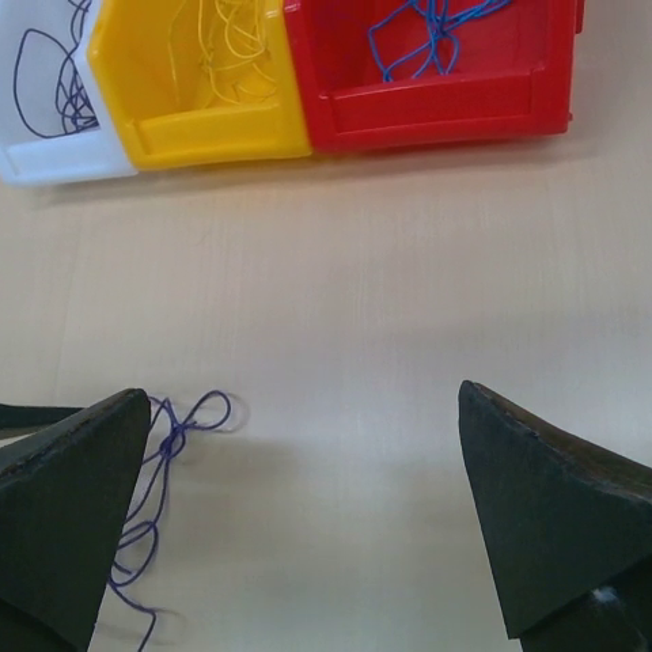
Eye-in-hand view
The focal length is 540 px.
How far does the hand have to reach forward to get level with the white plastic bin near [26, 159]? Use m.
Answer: 0.223 m
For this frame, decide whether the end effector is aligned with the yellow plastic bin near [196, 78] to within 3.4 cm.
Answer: no
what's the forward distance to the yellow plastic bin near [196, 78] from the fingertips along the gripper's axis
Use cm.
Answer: 25.2 cm
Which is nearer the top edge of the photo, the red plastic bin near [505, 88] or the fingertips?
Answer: the red plastic bin near [505, 88]
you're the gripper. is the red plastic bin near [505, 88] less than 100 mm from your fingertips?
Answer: no
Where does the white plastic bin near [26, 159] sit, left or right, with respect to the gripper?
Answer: left
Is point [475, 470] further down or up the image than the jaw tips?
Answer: down
